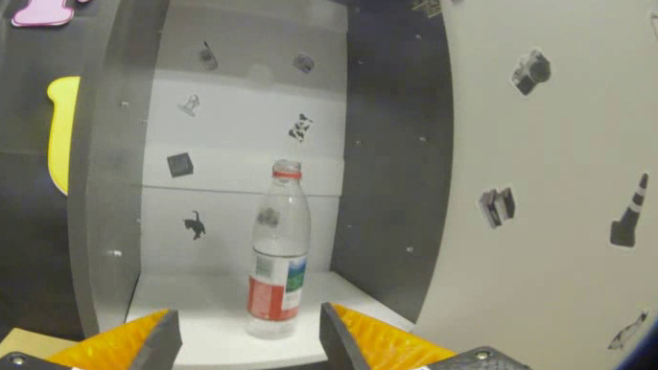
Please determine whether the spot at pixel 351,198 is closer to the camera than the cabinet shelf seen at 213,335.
No.
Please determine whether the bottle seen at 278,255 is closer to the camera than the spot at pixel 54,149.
Yes.
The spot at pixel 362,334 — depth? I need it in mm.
That's 125mm.
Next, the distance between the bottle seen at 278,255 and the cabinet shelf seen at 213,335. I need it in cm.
About 15.5cm, straight-line.
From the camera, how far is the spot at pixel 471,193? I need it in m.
Close to 0.322m.
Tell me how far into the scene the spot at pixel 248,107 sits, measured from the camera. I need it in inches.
20.0in or so.
